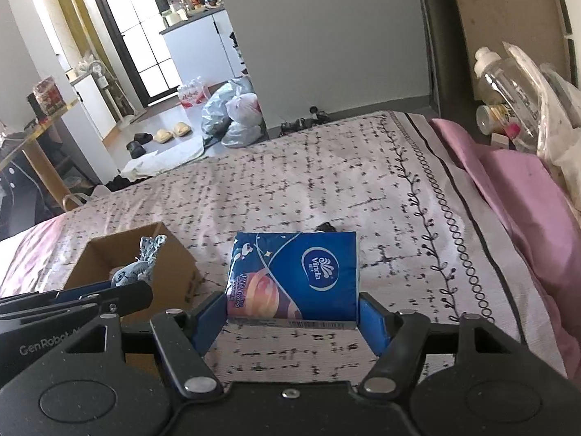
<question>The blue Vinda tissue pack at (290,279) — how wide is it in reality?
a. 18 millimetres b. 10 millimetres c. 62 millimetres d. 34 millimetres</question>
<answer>c</answer>
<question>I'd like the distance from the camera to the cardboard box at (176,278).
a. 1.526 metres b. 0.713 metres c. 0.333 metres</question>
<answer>c</answer>
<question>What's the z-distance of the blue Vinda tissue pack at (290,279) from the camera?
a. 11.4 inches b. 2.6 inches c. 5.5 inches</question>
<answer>c</answer>
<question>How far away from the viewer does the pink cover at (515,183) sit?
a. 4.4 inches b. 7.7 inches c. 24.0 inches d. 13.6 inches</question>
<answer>d</answer>
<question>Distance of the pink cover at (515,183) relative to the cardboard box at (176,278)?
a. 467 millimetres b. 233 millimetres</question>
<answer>a</answer>
